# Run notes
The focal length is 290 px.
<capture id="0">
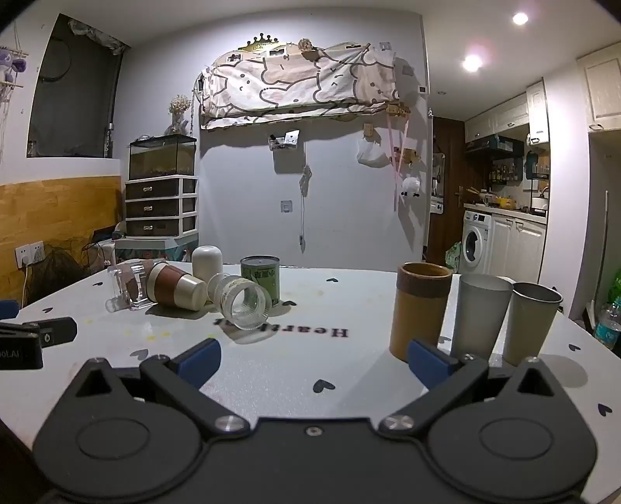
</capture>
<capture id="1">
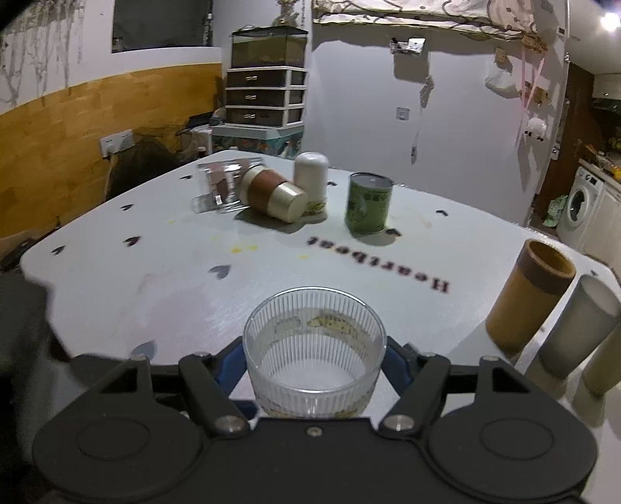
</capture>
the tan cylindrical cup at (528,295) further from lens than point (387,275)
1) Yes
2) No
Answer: 2)
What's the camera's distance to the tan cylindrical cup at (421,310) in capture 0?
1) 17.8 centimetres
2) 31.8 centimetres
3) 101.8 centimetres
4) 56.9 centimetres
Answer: 2)
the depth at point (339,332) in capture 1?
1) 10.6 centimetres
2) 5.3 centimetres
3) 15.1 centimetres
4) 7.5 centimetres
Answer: 3)
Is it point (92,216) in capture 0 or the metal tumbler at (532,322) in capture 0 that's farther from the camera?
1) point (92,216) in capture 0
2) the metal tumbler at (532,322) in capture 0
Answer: 1)
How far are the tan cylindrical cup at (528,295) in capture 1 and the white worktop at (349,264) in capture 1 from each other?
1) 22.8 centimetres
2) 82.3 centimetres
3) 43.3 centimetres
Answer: 1)
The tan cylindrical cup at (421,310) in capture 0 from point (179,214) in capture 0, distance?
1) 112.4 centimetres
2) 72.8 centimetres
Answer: 1)
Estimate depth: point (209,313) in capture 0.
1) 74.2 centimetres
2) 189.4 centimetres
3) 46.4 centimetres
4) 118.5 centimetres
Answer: 3)
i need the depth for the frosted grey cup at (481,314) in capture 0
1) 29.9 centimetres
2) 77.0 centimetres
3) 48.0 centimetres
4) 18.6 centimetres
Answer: 1)
